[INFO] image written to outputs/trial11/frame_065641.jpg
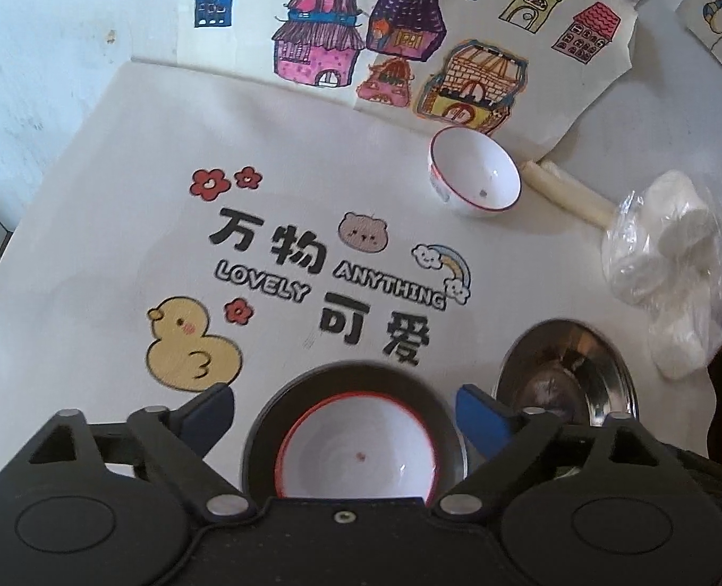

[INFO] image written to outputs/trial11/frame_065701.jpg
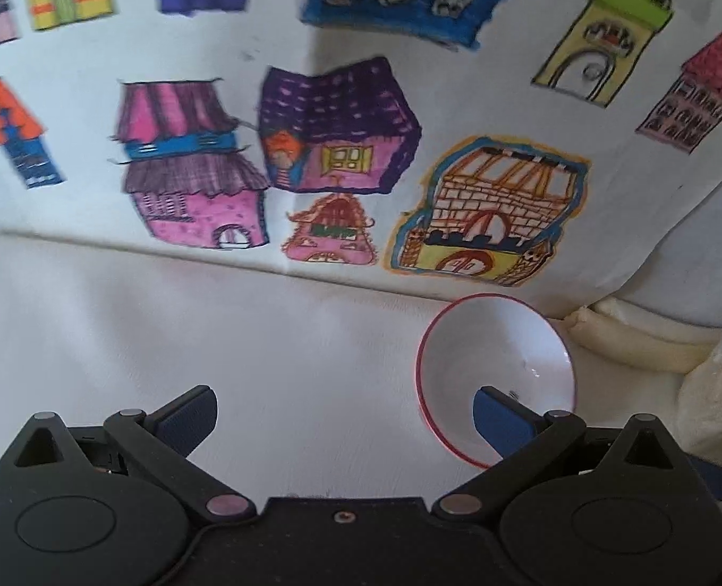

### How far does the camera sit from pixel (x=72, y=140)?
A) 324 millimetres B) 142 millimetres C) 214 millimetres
B)

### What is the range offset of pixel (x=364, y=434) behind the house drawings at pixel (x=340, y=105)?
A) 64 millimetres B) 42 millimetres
A)

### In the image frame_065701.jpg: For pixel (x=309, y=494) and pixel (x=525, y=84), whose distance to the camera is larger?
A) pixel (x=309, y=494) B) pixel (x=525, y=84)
A)

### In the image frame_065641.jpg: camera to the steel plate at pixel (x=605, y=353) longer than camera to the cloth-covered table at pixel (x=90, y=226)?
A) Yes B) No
A)

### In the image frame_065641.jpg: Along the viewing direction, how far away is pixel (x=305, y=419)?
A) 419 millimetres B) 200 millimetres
B)

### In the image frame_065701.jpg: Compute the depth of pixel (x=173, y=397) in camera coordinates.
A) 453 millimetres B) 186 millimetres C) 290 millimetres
B)

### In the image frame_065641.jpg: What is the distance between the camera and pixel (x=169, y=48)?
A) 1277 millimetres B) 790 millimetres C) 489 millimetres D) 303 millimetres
D)

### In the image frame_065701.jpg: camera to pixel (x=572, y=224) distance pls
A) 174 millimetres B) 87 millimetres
A)

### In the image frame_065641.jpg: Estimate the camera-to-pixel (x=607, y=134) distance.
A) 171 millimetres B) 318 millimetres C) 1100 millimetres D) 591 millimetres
B)

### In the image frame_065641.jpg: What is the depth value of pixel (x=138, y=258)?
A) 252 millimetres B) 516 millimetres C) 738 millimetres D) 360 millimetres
A)

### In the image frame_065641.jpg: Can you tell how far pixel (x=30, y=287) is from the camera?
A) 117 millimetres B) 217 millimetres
B)

